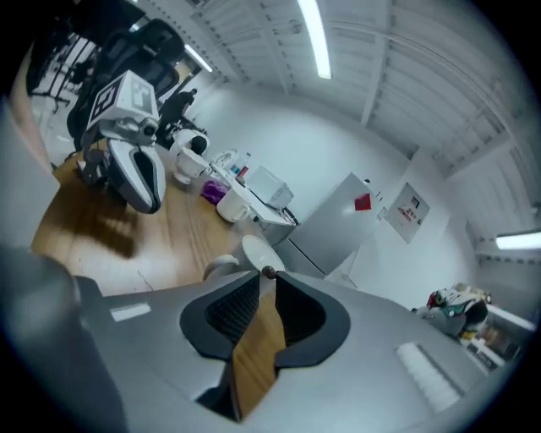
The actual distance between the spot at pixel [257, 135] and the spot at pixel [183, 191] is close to 83.0 inches.
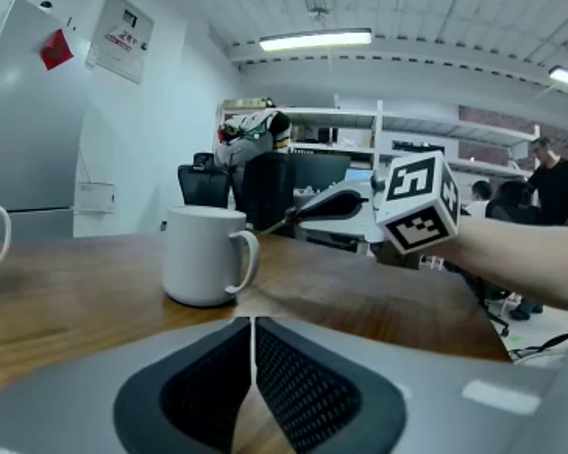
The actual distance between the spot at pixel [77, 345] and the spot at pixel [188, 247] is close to 5.0 inches.
